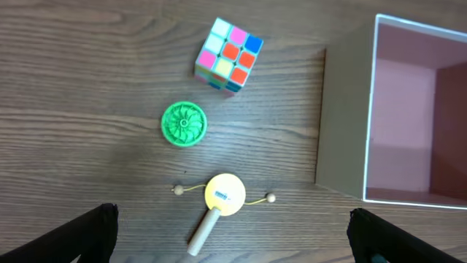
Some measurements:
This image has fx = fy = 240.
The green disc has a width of 5.0 cm.
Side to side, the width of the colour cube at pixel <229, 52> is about 5.4 cm.
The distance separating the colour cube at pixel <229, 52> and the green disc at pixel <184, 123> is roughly 9.1 cm.
